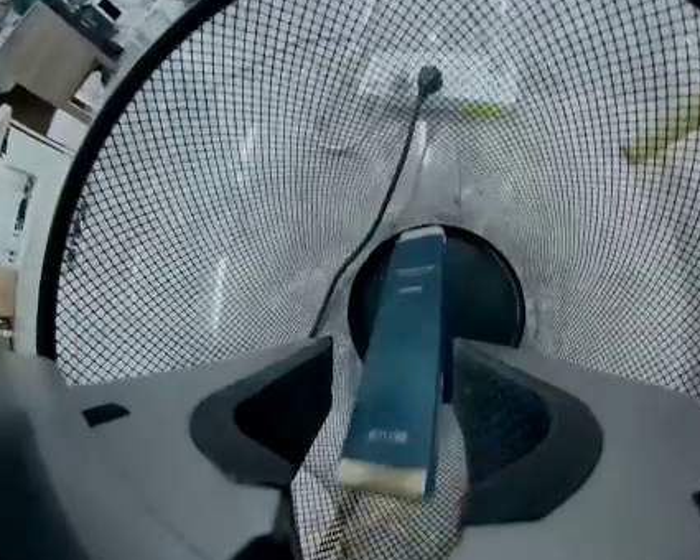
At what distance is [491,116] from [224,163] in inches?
17.61

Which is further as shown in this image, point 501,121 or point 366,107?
point 366,107

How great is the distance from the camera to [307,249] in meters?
0.337

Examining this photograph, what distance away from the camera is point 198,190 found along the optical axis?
0.426 meters

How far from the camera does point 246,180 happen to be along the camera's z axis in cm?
38.2

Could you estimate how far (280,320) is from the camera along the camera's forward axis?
35.1 centimetres

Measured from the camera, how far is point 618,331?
0.590ft

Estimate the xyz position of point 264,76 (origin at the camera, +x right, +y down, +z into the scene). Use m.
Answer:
(-0.194, -0.397, 0.398)

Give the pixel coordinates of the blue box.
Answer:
(404, 335)

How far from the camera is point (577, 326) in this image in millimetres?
206

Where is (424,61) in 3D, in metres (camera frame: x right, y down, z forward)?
(0.094, -0.299, 0.250)

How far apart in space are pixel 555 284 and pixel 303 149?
382 millimetres

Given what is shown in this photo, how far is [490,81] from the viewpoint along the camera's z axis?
219 millimetres

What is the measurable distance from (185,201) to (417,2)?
61.0cm

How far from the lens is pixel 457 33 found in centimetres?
26.1

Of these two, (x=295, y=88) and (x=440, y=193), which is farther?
(x=295, y=88)

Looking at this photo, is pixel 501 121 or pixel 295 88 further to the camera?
pixel 295 88

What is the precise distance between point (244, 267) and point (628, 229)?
512mm
